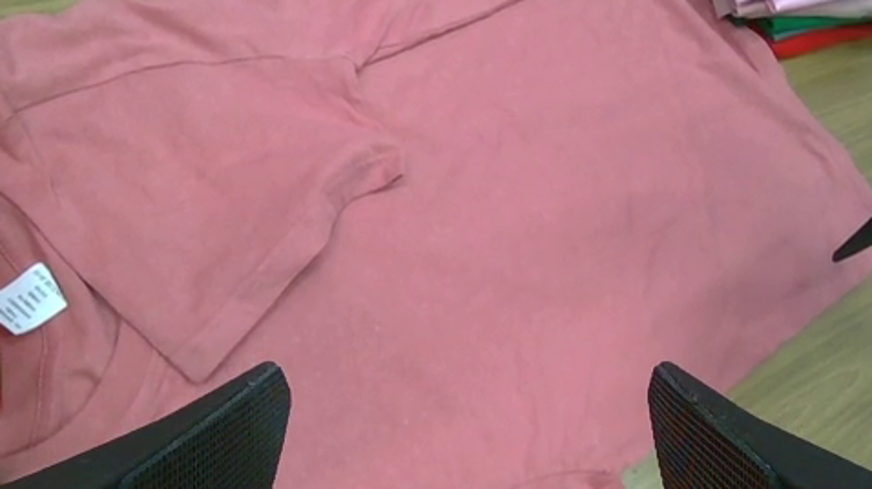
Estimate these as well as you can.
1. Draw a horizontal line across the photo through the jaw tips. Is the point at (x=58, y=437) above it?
No
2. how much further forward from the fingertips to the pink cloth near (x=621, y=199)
29.4cm
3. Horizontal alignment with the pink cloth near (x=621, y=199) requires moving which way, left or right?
Right
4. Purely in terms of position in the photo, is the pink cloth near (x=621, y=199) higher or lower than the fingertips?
Higher
